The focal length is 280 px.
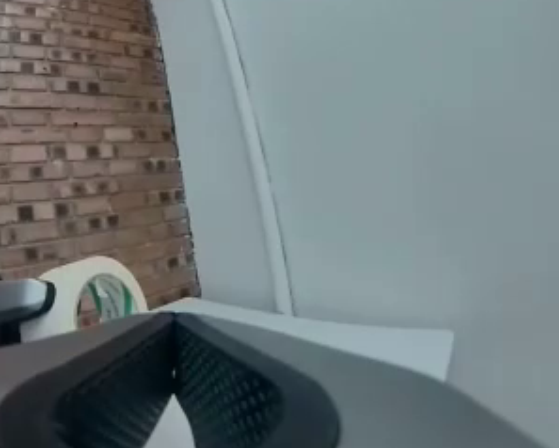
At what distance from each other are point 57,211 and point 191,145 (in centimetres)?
50.9

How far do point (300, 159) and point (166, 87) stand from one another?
66.9 centimetres

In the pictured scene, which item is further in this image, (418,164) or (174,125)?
(174,125)

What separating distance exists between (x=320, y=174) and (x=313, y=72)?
0.779 feet

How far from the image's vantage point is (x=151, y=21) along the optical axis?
3.044ft

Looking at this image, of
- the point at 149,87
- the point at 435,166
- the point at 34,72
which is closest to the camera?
the point at 435,166

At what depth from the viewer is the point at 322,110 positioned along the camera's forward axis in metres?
0.64

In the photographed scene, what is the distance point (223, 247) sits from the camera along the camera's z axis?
3.038 ft

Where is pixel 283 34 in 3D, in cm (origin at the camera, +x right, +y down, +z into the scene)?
(3.7, -47.4, 64.9)

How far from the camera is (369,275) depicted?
0.65m

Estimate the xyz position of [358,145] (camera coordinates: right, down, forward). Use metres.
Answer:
(0.171, -0.159, 0.612)

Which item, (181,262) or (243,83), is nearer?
(243,83)

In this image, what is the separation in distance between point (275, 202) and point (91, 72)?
0.76m

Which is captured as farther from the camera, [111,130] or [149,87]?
[149,87]

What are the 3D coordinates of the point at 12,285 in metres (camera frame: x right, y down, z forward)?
(-0.174, 0.051, 0.138)

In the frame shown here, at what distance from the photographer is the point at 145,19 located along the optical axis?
0.91m

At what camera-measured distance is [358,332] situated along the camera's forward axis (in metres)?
0.63

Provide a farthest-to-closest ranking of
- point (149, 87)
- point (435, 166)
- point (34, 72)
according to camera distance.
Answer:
point (149, 87), point (34, 72), point (435, 166)

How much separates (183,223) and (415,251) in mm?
749

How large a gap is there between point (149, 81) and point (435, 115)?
3.091 feet

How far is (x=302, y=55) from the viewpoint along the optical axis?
636 mm

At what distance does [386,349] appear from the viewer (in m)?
0.54

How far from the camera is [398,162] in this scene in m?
0.57
